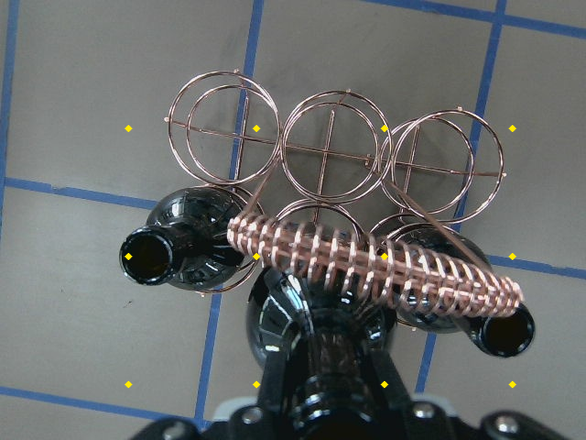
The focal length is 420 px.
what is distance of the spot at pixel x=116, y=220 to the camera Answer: Its depth is about 449 millimetres.
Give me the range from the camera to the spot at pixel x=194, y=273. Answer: Maybe 273 millimetres.
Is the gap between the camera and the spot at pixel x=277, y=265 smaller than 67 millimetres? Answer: no
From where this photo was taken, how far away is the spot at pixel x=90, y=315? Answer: 464 millimetres.
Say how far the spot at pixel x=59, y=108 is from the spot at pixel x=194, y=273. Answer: Looks like 282 millimetres.
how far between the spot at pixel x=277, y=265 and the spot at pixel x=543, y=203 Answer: They're about 412 millimetres apart.
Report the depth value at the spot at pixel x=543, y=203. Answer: 441 millimetres, roughly.
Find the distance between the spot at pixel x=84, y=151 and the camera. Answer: Roughly 439 millimetres.
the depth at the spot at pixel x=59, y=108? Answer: Close to 434 millimetres.
